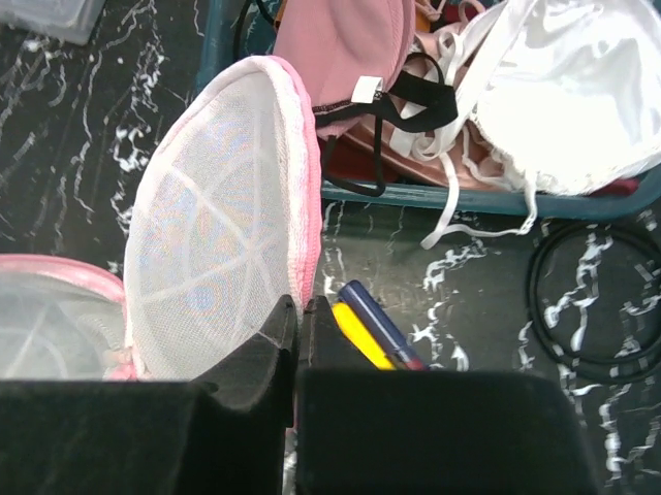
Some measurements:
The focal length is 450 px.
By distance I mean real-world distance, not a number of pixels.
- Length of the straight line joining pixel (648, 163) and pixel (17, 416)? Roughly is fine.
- 39 cm.
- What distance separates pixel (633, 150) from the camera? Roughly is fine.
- 33 cm.
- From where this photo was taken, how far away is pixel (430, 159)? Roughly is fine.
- 34 cm.
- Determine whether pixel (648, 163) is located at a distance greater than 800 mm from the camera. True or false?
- False.
